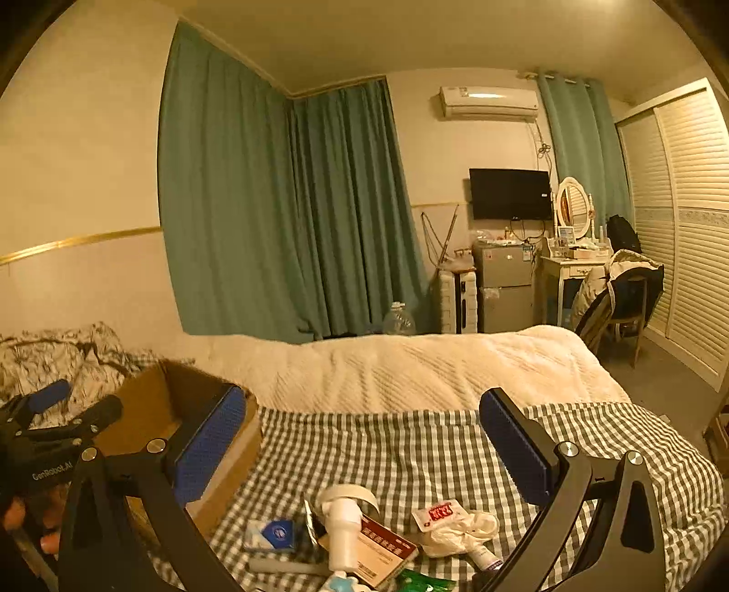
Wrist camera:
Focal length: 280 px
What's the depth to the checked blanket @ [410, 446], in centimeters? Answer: 41.3cm.
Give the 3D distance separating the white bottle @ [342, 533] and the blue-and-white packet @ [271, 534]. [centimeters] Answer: 11.9cm.
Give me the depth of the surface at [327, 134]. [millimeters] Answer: 2211mm.
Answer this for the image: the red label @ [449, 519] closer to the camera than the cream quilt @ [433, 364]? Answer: Yes.
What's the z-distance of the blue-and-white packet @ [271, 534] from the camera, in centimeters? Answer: 27.2cm.
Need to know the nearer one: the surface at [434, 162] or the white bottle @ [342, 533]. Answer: The white bottle @ [342, 533].
